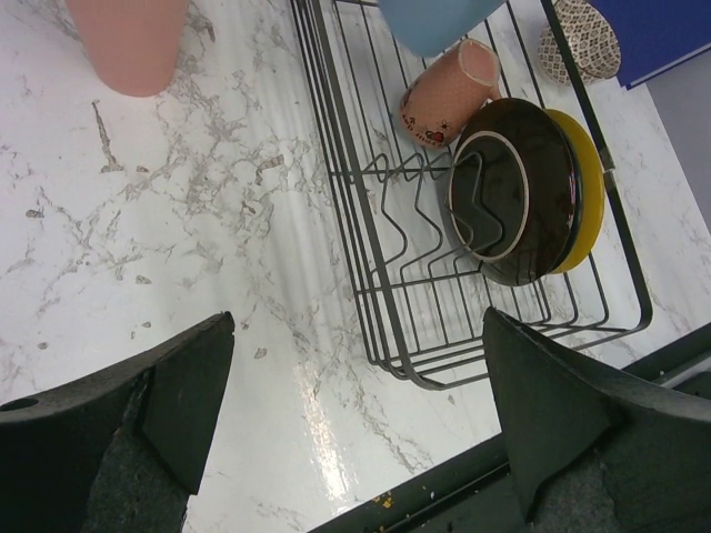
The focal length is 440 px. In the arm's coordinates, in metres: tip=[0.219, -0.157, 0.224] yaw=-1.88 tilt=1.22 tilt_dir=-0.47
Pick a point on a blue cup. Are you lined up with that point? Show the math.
Blue cup: pixel (428, 27)
Spot straight below the gripper: (251, 369)
Error right in the image ≈ 0.089 m
Error up in the image ≈ 0.240 m
Image right, in the arm's axes = (cos(yaw), sin(yaw)) = (cos(-1.88), sin(-1.88)) = (-0.304, -0.953)
Image up, in the arm's axes = (-sin(yaw), cos(yaw)) = (0.953, -0.304)
Move = error right * image right + error up * image up = 0.089 * (-0.304, -0.953) + 0.240 * (0.953, -0.304) = (0.202, -0.158) m
Goal = tip + move = (0.219, -0.157) + (0.202, -0.158) = (0.421, -0.315) m
Distance to move = sqrt(0.202^2 + (-0.158)^2) = 0.256 m
Lined up (within 0.02 m)? 0.256 >= 0.02, so no
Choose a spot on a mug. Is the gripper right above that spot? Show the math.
Mug: pixel (458, 83)
Spot straight below the gripper: (251, 369)
Error right in the image ≈ 0.138 m
Error up in the image ≈ 0.230 m
Image right, in the arm's axes = (cos(yaw), sin(yaw)) = (cos(-1.88), sin(-1.88)) = (-0.304, -0.953)
Image up, in the arm's axes = (-sin(yaw), cos(yaw)) = (0.953, -0.304)
Move = error right * image right + error up * image up = 0.138 * (-0.304, -0.953) + 0.230 * (0.953, -0.304) = (0.177, -0.201) m
Goal = tip + move = (0.219, -0.157) + (0.177, -0.201) = (0.396, -0.358) m
Distance to move = sqrt(0.177^2 + (-0.201)^2) = 0.268 m
Lined up (within 0.02 m)? 0.268 >= 0.02, so no
